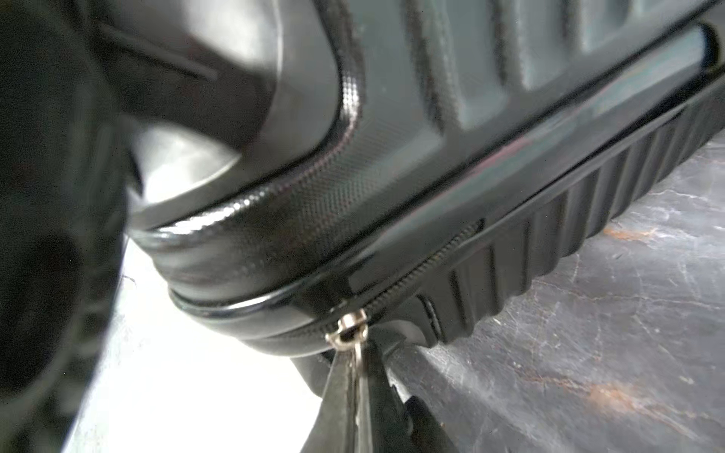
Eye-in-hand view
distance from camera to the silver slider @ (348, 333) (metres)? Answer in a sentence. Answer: The camera is separated from the silver slider @ (348, 333) by 0.087 m.
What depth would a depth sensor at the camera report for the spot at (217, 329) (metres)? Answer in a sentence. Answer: The spot at (217, 329) has a depth from the camera of 0.079 m.
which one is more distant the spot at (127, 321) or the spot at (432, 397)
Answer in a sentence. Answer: Of the spot at (127, 321) and the spot at (432, 397), the one with the larger depth is the spot at (127, 321).
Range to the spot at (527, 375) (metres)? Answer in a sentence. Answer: The spot at (527, 375) lies at roughly 0.139 m from the camera.
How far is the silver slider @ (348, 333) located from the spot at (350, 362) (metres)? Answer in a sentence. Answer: As the crow flies, the silver slider @ (348, 333) to the spot at (350, 362) is 0.009 m.
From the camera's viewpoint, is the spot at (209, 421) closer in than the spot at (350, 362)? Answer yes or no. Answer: No.
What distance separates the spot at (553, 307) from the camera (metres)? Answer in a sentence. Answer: The depth of the spot at (553, 307) is 0.156 m.
